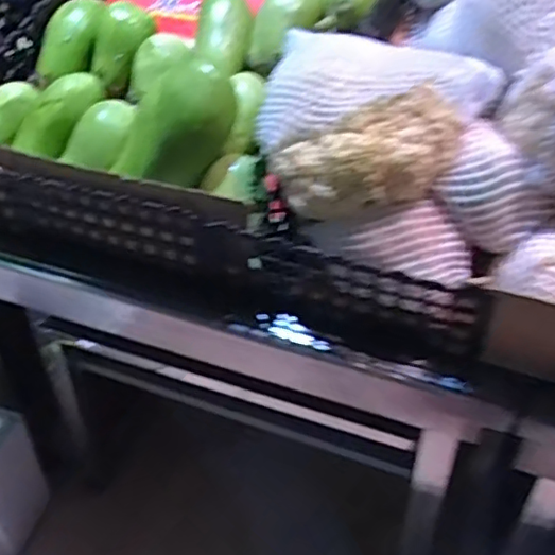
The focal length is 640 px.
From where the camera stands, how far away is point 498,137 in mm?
809

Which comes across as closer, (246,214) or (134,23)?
(246,214)

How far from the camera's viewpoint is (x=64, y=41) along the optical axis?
111.7 centimetres

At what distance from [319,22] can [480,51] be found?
315mm

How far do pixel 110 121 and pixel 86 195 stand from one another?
151mm

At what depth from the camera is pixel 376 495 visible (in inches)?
55.07

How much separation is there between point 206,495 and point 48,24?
1.022 metres

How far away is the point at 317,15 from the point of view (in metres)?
1.043

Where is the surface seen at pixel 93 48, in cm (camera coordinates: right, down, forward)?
(-31.3, -39.1, 110.5)

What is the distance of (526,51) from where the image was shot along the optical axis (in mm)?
801

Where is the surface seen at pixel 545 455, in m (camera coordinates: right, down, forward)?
(0.345, 0.229, 0.813)

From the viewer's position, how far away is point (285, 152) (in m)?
0.822

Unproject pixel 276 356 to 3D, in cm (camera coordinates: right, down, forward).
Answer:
(-0.1, 11.1, 90.5)

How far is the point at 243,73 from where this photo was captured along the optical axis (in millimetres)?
1020

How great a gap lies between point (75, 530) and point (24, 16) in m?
1.064

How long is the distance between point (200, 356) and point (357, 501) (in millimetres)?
635

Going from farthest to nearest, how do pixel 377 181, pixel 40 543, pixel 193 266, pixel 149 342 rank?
1. pixel 40 543
2. pixel 149 342
3. pixel 193 266
4. pixel 377 181

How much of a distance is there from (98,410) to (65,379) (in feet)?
0.400

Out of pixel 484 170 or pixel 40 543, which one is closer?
pixel 484 170

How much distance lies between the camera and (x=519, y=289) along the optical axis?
2.498ft

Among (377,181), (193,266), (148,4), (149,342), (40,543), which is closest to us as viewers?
(377,181)

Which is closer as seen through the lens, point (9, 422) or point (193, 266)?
point (193, 266)

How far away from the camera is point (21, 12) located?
1.162 metres
